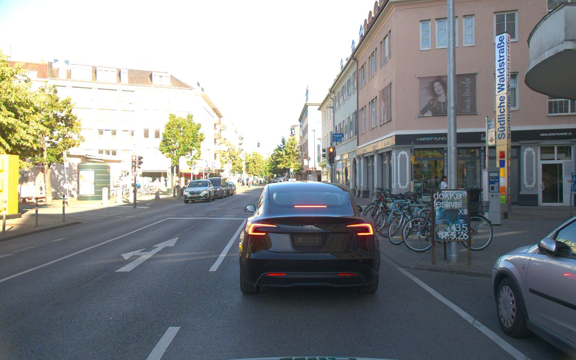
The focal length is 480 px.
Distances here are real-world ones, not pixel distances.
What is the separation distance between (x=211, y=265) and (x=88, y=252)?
3498 millimetres

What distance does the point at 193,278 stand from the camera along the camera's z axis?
24.3 ft

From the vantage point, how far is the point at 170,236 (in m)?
12.8

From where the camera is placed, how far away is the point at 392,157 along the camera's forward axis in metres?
27.8

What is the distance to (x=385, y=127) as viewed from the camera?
3017 cm

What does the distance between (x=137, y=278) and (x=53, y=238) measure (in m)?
7.89

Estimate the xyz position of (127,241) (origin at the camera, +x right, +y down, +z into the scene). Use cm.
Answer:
(-420, 156, 1231)

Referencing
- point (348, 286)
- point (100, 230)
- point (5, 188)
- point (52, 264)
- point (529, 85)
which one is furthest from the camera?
point (5, 188)

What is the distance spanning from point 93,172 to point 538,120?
98.0 feet

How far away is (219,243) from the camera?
11463 millimetres

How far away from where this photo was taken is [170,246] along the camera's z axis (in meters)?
11.0

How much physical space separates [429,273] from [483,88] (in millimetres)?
20666

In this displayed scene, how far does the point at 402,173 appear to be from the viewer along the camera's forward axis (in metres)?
27.2

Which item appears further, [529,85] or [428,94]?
[428,94]

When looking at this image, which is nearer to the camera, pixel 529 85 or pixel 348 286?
pixel 348 286

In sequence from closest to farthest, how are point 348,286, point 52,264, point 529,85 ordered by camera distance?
point 348,286 < point 52,264 < point 529,85

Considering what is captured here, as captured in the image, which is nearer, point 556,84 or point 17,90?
point 556,84

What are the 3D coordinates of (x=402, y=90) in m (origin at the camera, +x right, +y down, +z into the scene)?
(6.19, -4.66, 27.34)

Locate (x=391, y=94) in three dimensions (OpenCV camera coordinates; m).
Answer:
(5.81, -4.62, 28.35)

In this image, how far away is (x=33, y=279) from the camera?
25.1ft

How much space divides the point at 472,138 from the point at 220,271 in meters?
21.3

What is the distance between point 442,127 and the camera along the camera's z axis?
26.6m

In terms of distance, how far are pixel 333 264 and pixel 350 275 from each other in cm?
26
